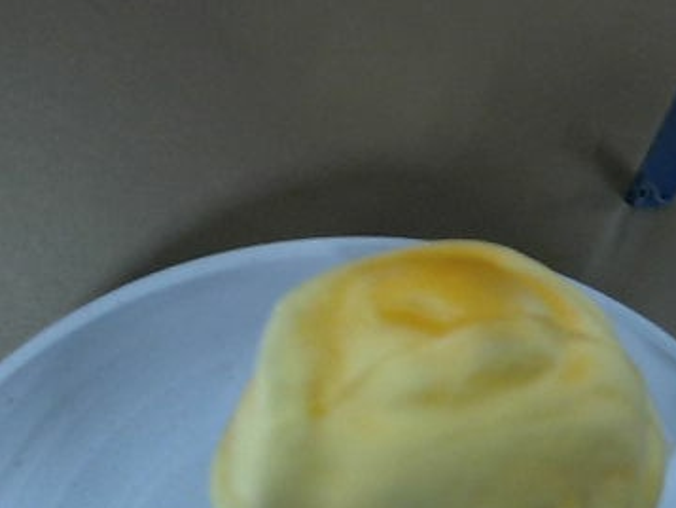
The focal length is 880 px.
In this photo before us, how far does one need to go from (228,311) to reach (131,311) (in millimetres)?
19

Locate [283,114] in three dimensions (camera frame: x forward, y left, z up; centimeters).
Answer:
(18.5, 1.1, 2.9)

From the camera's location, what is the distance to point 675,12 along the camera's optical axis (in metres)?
0.18

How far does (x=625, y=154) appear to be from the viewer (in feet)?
0.61

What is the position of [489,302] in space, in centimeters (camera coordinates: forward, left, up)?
(13.5, -2.3, -0.7)

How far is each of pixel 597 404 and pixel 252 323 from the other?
81 millimetres

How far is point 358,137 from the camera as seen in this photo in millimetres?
186

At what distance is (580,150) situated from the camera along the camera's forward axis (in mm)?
187

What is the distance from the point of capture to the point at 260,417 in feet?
0.43

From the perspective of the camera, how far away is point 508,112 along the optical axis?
185 millimetres

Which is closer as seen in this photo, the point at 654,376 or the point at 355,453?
the point at 355,453

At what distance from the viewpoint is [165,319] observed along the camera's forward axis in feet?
0.58

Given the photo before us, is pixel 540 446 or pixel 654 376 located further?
pixel 654 376

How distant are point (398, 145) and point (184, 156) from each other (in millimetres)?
45

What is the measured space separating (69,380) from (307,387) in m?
0.07

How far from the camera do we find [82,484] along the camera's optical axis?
19.5 centimetres

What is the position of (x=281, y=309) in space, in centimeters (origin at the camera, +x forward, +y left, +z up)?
(14.2, 0.9, -0.9)

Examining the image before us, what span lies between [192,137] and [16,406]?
6.4 cm

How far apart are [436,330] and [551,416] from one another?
0.02 meters

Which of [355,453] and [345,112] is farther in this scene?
[345,112]

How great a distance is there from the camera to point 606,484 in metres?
0.12
